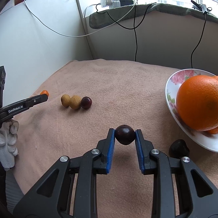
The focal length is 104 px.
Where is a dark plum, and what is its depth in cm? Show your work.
Location: (124, 136)
Edges: (117, 127), (132, 142)
Apparent size = √((132 − 117)² + (142 − 127)²) = 21 px
Real size ≈ 2.4 cm
Distance = focal length × real size / apparent size = 104 × 2.4 / 21 = 11.9 cm
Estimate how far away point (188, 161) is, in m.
0.060
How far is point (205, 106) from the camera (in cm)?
7.2
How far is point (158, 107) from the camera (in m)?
0.171
